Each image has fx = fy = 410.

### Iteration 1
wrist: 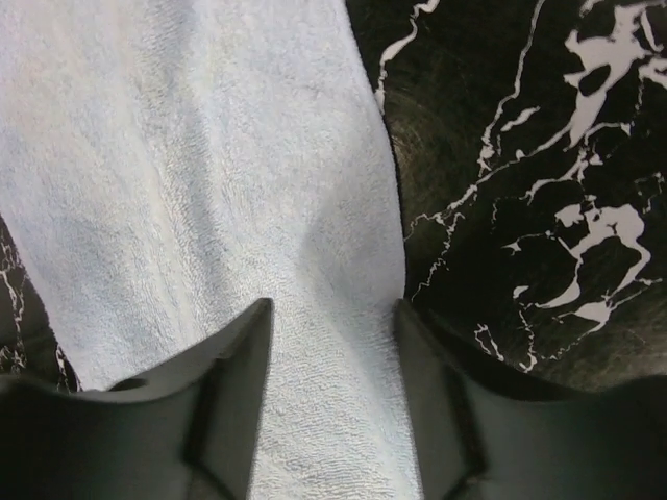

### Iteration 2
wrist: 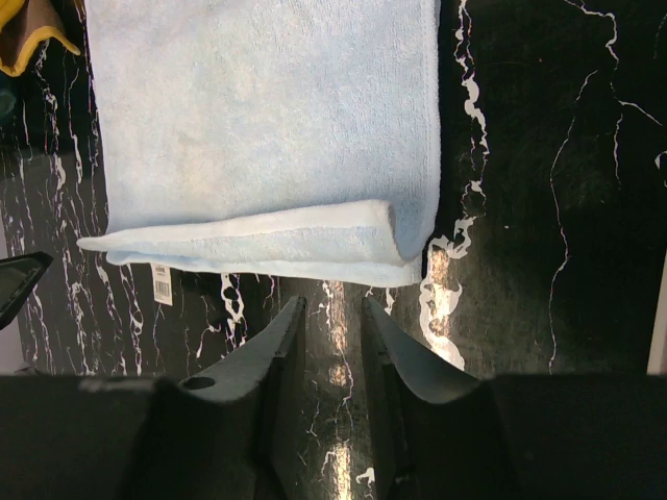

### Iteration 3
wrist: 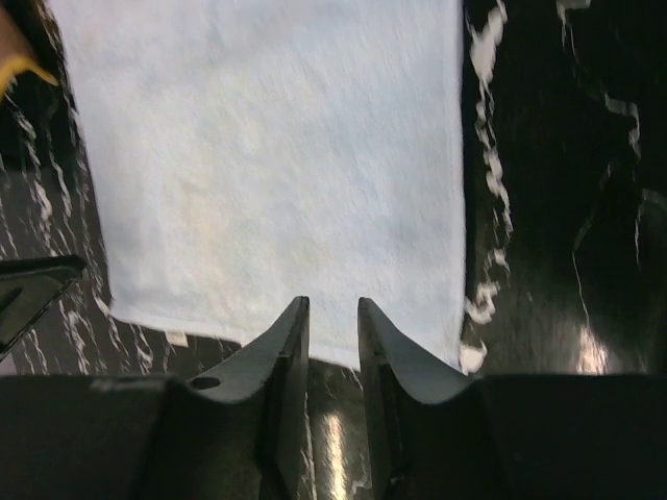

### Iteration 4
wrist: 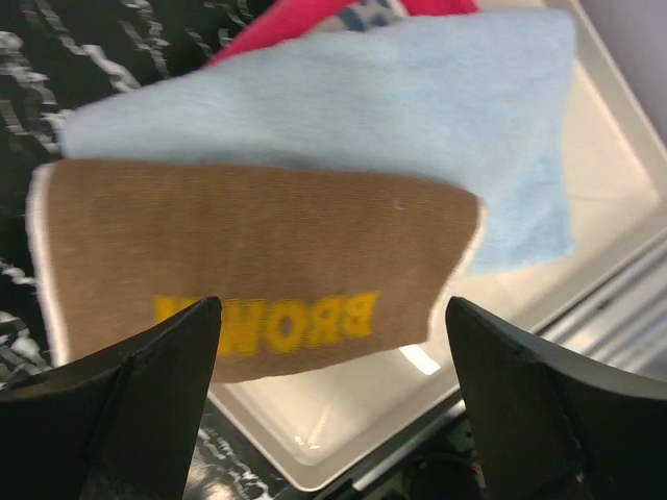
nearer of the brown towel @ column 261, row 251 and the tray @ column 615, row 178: The brown towel.
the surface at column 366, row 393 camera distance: 34.2 centimeters.
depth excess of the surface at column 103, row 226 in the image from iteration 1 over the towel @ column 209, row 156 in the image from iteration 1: 4.0 centimeters.
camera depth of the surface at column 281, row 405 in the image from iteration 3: 8.6 centimeters.
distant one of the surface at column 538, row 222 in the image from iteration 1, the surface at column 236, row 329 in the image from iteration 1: The surface at column 538, row 222 in the image from iteration 1.
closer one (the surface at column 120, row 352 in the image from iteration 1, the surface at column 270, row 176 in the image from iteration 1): The surface at column 270, row 176 in the image from iteration 1.
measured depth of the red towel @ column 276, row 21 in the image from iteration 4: 24.9 centimeters.
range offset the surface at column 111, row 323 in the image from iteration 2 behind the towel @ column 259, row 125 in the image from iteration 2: 17.9 centimeters.
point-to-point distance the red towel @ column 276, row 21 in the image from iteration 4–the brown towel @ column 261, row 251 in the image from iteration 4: 14.3 centimeters.
